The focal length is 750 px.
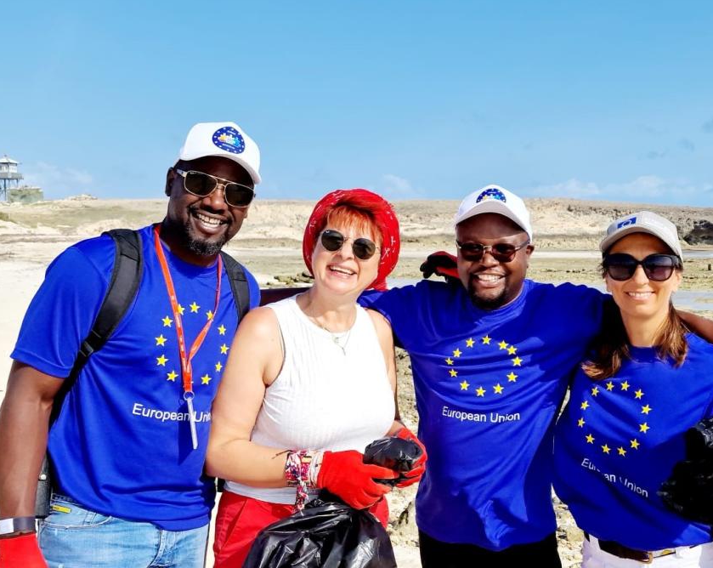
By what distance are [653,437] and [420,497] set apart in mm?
980

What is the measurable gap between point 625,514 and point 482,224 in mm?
1214

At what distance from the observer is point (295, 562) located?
7.70 feet

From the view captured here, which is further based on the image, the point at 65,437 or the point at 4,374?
the point at 4,374

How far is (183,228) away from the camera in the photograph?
2.74 meters

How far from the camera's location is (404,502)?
6.04 m

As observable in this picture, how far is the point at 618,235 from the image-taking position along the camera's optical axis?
9.19ft

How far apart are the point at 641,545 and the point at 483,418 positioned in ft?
2.34

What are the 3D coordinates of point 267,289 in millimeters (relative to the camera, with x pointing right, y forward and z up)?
(-377, 3191, -23)

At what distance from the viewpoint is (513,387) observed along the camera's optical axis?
2.87m

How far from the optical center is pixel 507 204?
2932 mm

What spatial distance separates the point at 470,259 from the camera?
2.99 metres

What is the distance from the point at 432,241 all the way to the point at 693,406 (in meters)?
42.5

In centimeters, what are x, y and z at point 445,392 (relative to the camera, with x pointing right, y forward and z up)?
(35, 293, -43)

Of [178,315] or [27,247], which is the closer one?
[178,315]

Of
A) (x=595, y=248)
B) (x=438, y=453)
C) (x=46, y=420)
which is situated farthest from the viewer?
(x=595, y=248)

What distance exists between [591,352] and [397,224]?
3.01 ft

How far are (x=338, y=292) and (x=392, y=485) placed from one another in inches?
28.2

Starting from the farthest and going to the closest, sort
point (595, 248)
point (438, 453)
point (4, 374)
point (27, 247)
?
point (595, 248)
point (27, 247)
point (4, 374)
point (438, 453)

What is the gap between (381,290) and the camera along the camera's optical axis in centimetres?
328

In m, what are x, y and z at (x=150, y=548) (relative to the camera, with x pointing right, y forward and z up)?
(-0.70, 2.59, -0.90)

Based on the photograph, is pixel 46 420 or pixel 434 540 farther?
pixel 434 540

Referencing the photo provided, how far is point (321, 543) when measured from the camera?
242 centimetres
